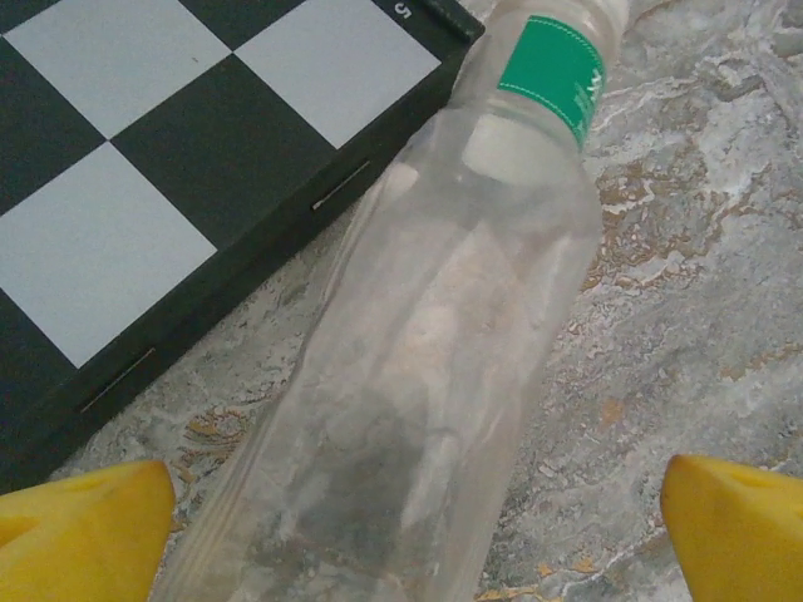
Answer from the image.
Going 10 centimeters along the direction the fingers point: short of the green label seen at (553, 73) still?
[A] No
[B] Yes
A
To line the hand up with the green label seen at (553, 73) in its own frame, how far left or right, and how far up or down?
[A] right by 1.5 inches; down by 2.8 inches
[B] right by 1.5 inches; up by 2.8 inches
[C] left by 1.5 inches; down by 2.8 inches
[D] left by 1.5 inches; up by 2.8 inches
B
